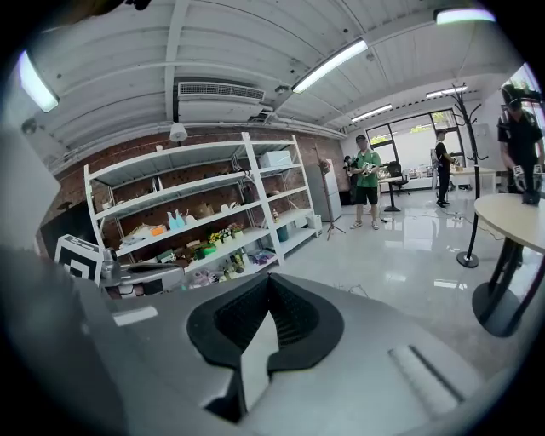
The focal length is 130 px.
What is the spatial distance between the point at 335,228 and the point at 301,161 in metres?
1.496

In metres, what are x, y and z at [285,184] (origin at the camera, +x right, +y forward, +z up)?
(0.301, 2.635, 0.656)

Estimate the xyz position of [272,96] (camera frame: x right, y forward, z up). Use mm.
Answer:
(15, 1873, 2199)

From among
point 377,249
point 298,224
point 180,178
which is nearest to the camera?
point 377,249

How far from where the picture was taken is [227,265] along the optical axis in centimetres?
175.2

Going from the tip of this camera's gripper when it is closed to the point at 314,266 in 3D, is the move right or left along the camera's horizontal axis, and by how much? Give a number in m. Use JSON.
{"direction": "right", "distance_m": 0.567}

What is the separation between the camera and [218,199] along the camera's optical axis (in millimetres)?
1941

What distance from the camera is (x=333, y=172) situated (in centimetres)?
285.7

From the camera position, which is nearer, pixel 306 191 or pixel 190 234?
pixel 190 234

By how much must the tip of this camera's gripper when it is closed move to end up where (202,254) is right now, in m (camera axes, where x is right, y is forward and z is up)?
(-0.742, 1.162, -0.366)

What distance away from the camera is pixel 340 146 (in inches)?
173.96

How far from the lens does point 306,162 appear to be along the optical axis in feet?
10.416

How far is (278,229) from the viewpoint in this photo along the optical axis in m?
2.129

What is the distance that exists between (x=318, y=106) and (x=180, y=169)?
3.294m

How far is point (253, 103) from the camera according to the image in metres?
1.676

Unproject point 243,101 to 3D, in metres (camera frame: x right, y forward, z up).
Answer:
(-0.436, 1.585, 1.767)

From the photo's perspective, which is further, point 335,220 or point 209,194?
point 335,220

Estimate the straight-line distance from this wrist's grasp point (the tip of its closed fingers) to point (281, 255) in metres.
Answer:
1.805

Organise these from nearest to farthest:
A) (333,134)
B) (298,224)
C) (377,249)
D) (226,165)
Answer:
(377,249) → (226,165) → (298,224) → (333,134)

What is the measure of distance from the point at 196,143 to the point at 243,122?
949 millimetres

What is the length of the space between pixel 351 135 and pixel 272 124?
3756 millimetres

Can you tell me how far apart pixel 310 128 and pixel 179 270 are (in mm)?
3813

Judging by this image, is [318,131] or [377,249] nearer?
[377,249]

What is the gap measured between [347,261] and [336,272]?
0.249 metres

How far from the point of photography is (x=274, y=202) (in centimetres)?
256.3

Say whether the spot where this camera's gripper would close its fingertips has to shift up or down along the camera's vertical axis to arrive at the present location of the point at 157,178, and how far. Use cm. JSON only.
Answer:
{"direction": "up", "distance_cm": 46.2}

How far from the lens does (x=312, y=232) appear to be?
2.244m
